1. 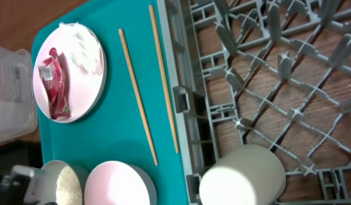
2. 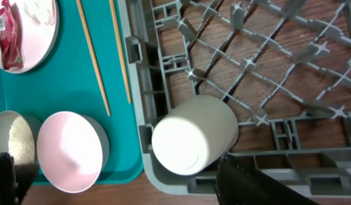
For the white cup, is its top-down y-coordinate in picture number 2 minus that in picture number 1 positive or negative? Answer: Negative.
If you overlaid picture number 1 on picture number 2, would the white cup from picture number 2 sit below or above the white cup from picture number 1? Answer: Above.
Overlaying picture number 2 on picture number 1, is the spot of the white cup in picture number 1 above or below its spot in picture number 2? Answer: Below.
